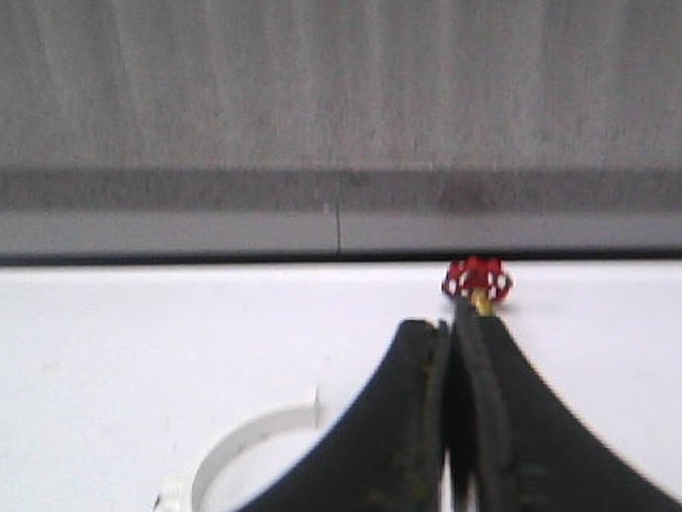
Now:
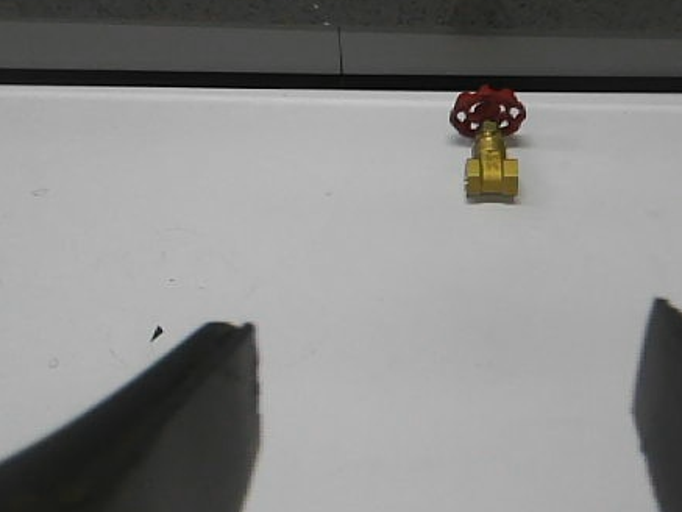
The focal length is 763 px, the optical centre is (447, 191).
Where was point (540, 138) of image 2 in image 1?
[528, 304]
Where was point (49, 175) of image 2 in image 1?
[55, 358]
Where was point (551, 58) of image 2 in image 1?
[534, 238]
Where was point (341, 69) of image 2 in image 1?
[338, 247]
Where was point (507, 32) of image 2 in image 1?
[492, 214]
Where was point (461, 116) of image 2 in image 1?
[451, 286]
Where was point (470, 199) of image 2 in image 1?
hidden
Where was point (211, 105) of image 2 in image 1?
[214, 289]
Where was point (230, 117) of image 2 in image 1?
[231, 300]
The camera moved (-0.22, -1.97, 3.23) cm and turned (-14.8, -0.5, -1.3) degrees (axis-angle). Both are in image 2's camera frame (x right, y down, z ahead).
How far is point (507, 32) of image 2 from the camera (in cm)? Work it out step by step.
Match in image 1: (492, 214)
Lens distortion: small
Corrected for the turn = (492, 214) rotated by (14.8, 0.5, 1.3) degrees = (502, 15)
Disparity in y = 15 − 32 = -17 px
Pixels from centre = 15 − 191 = -176 px
Depth = (focal length × move down − pixels from centre × move ahead) ÷ disparity = (763 × (-1.97) − (-176) × 3.23) ÷ (-17) = (-1503.11 − (-568.48)) ÷ (-17) = -934.63 ÷ (-17) = 55.0 cm
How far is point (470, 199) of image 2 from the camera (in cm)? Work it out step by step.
Match in image 1: hidden, so can't triangulate
Estimated depth ≈ 50.0 cm
